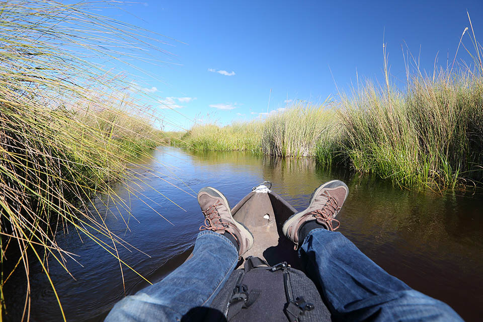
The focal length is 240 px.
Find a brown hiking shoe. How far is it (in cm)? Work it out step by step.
Position in the image: (222, 218)
Edges: (199, 190), (248, 249)
Size in pixels = √((248 − 199)² + (249 − 190)²) = 77 px
Physical size ≈ 29.5 cm
Depth = focal length × physical size ÷ size in pixels = 240 × 29.5 ÷ 77 = 91.9 cm
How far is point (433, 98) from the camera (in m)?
1.539
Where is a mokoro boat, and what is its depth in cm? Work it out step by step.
Position in the image: (266, 224)
Edges: (253, 187), (280, 261)
Size in pixels = √((280 − 253)² + (261 − 187)²) = 79 px
Physical size ≈ 37.2 cm
Depth = focal length × physical size ÷ size in pixels = 240 × 37.2 ÷ 79 = 113.0 cm
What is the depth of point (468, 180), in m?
1.532
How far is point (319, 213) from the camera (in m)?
0.925
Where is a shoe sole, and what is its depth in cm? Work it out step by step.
Position in the image: (234, 221)
Edges: (211, 186), (252, 245)
Size in pixels = √((252 − 211)² + (245 − 186)²) = 72 px
Physical size ≈ 27.2 cm
Depth = focal length × physical size ÷ size in pixels = 240 × 27.2 ÷ 72 = 90.7 cm
